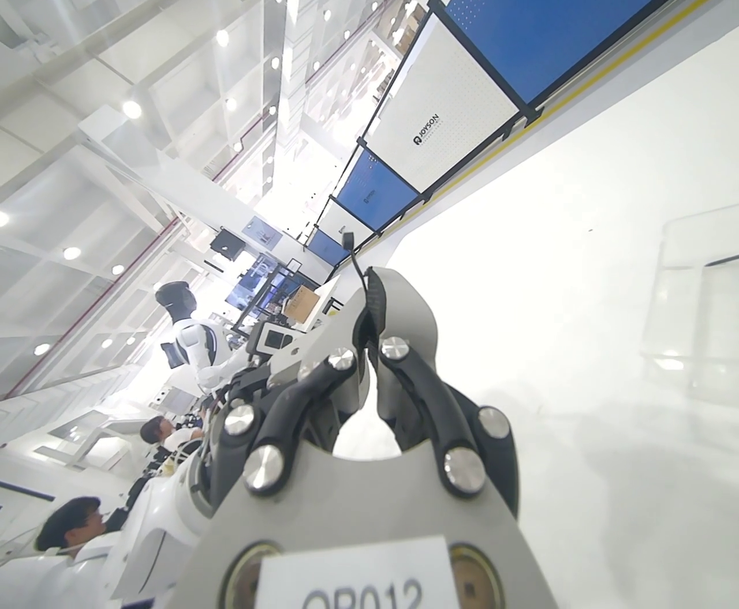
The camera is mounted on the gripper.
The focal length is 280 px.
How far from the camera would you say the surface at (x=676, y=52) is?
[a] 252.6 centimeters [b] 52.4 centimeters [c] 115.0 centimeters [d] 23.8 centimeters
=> [c]
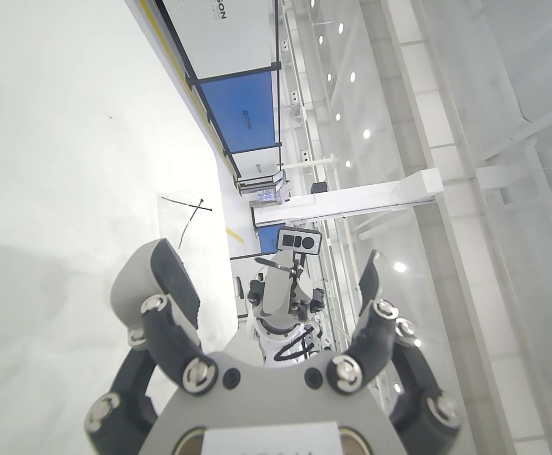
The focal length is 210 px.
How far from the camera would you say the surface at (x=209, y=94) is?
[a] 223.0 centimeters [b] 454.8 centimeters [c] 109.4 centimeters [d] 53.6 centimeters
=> [a]
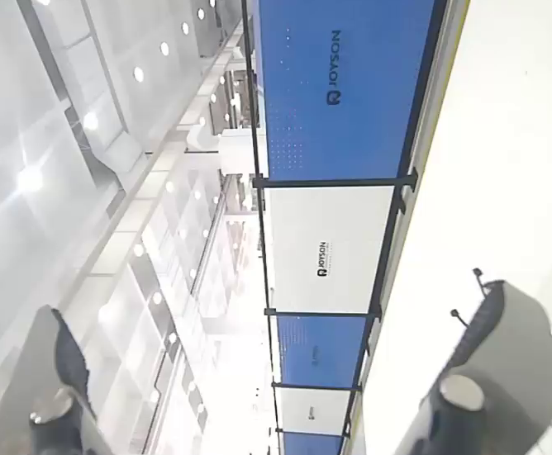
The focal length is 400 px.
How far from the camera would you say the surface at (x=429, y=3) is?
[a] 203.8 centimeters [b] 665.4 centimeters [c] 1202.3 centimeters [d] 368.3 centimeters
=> [a]
